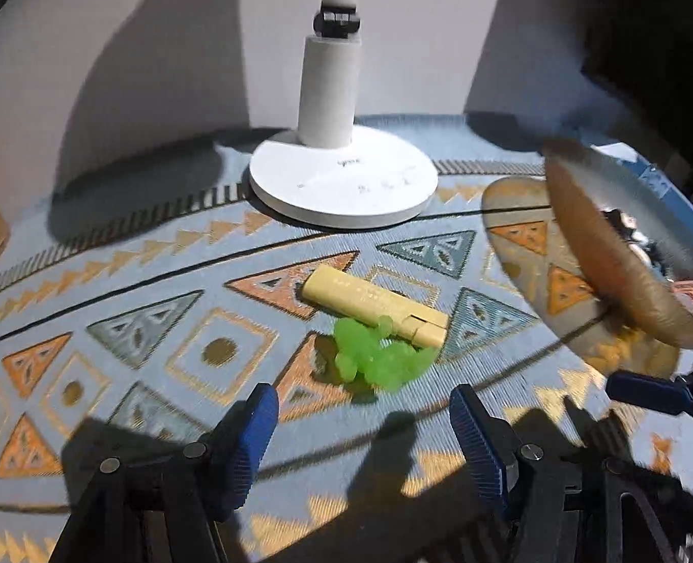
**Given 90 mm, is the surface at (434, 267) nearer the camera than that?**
No

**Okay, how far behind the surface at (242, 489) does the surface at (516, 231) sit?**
About 168 mm

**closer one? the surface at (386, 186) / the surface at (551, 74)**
The surface at (386, 186)

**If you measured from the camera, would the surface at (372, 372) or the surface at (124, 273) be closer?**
The surface at (372, 372)

